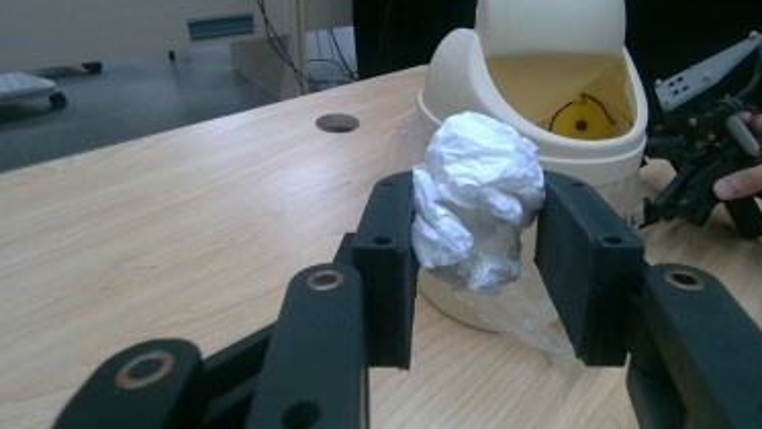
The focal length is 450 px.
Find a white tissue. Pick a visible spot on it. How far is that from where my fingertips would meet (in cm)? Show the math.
Where the fingertips would meet: pixel (471, 213), depth ≈ 11.4 cm
White tissue: pixel (479, 174), depth ≈ 9.4 cm
Forward = object depth - fingertip depth = 9.4 - 11.4 = -2.0 cm
Right of the fingertips ≈ 0.0 cm
Down from the fingertips ≈ -0.9 cm
Distance = sqrt(forward^2 + right^2 + down^2) = sqrt((-2.0)^2 + 0.0^2 + (-0.9)^2) = 2.2 cm
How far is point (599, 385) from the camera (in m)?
0.267
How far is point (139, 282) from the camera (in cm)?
29.3
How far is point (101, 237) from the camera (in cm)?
32.4
